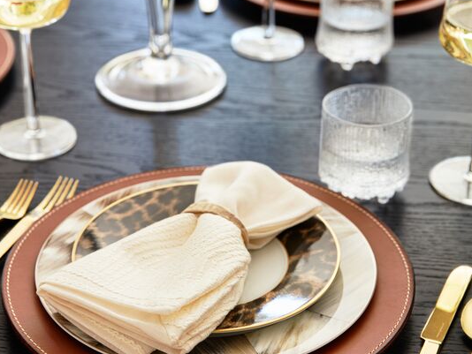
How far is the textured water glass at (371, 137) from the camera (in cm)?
102.9
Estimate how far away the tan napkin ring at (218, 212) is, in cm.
89.9
